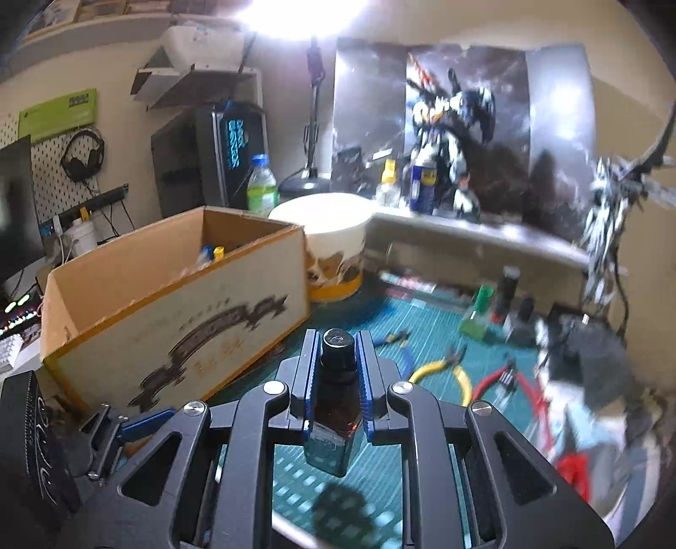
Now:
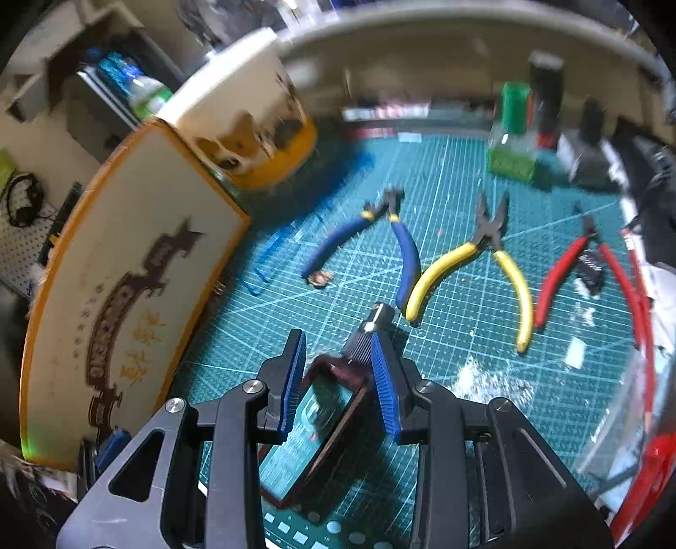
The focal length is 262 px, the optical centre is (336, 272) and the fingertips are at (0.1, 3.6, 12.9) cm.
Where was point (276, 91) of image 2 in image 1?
[360, 247]
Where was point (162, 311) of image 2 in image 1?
[245, 341]
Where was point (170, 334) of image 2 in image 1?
[240, 357]
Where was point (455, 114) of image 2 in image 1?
[449, 295]
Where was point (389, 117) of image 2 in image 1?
[408, 287]
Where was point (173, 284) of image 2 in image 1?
[258, 330]
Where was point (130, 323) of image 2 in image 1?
[225, 336]
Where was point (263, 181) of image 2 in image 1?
[322, 296]
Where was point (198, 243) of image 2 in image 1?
[282, 314]
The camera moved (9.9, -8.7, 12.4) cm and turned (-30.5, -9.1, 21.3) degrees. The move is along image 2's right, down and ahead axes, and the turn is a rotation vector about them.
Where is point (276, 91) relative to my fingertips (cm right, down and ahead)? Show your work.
In image 1: (360, 247)
Lens distortion: too large to triangulate
Depth ≈ 20.6 cm
Right of the camera ≈ -5.8 cm
Down from the camera ≈ -17.7 cm
Offset = (right, down, depth) − fingertips = (-5.8, -17.7, 20.6) − (0.1, 3.6, 12.9) = (-5.9, -21.3, 7.7) cm
Between the fingers? no
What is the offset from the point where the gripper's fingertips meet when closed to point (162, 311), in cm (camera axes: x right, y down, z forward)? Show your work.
In image 1: (245, 341)
Lens distortion: too large to triangulate
Depth ≈ 19.2 cm
Right of the camera ≈ -15.3 cm
Down from the camera ≈ 3.5 cm
Offset = (right, down, depth) − fingertips = (-15.3, 3.5, 19.2) − (0.1, 3.6, 12.9) = (-15.4, -0.1, 6.3) cm
Between the fingers? no
